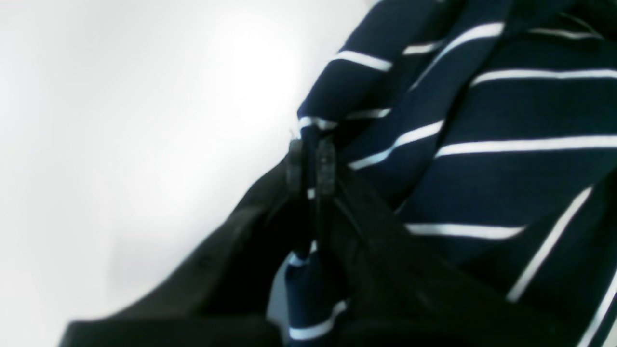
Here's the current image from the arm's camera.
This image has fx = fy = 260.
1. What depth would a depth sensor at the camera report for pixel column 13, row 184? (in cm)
The depth of pixel column 13, row 184 is 11.8 cm.
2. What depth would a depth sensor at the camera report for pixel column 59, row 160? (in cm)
The depth of pixel column 59, row 160 is 12.1 cm.
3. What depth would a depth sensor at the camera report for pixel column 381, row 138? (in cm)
The depth of pixel column 381, row 138 is 12.7 cm.
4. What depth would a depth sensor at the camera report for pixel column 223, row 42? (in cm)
The depth of pixel column 223, row 42 is 13.2 cm.
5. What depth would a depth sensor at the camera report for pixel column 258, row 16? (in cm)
The depth of pixel column 258, row 16 is 13.4 cm.
